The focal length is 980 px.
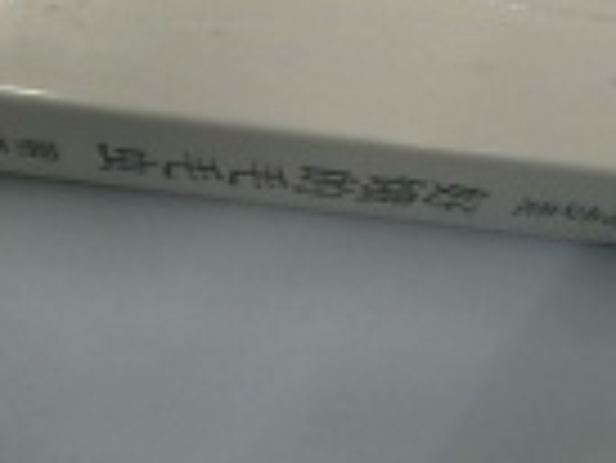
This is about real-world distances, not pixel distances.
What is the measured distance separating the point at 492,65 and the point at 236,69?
0.025 metres

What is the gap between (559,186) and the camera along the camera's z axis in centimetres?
9.8

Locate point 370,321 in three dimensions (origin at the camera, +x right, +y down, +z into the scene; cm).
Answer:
(0.6, 0.9, 10.3)

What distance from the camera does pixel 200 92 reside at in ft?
0.300

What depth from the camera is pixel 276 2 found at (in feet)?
0.312

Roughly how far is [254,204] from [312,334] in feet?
0.051

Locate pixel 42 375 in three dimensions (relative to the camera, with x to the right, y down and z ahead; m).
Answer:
(-0.026, 0.014, 0.096)

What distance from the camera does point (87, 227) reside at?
0.336ft

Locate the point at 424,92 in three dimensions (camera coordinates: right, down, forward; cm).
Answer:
(1.1, -1.3, 9.4)

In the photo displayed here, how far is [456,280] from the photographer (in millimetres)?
105

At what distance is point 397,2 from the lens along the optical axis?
0.318ft

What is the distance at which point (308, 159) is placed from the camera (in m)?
0.096

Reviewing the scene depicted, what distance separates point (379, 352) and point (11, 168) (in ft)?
0.141

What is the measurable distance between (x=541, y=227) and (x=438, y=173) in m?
0.016

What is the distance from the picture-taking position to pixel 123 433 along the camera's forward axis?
9.5 centimetres

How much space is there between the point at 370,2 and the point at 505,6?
1.4cm

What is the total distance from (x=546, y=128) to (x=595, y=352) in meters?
0.026

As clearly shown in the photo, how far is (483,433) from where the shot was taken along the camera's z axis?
100 mm
